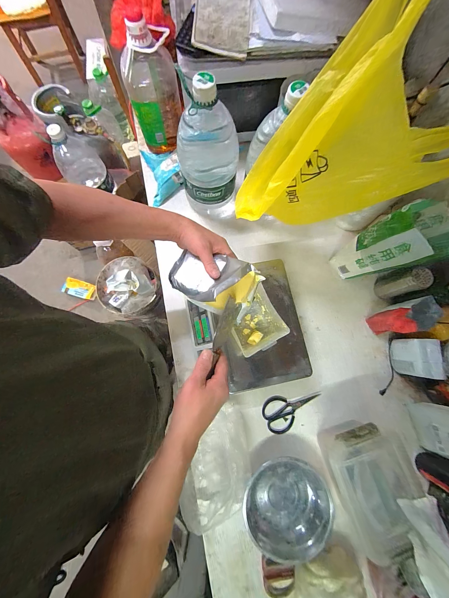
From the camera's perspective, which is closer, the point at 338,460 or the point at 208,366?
the point at 208,366

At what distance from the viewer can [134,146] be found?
4.327 feet

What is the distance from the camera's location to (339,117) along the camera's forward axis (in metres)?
0.355

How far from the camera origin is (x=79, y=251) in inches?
59.68

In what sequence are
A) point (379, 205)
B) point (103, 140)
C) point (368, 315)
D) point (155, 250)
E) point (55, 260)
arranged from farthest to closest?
point (55, 260) → point (103, 140) → point (155, 250) → point (368, 315) → point (379, 205)

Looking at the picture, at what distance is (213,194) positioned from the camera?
2.217ft

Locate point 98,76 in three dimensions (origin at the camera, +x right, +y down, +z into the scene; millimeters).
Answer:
(-734, -1292, 1292)

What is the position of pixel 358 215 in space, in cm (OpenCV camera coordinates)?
(42.7, -26.6, 70.7)

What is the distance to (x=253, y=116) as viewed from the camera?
0.757 metres

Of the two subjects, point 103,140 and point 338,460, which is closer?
point 338,460

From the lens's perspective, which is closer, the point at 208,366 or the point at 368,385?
the point at 208,366

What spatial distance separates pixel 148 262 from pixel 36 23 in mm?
1991

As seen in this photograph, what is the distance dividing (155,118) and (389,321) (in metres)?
0.915

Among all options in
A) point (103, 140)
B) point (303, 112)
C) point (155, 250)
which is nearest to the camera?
point (303, 112)

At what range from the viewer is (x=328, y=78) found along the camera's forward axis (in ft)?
1.077

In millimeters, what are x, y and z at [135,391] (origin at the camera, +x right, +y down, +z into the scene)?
(-138, 144, 345)

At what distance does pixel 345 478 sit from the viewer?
0.504m

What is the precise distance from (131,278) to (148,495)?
983 mm

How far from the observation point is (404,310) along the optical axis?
1.944 feet

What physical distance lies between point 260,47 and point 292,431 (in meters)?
1.044

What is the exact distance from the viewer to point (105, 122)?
4.270 ft

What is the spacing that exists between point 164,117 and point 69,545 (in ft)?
3.034

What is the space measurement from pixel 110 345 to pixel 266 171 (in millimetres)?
436
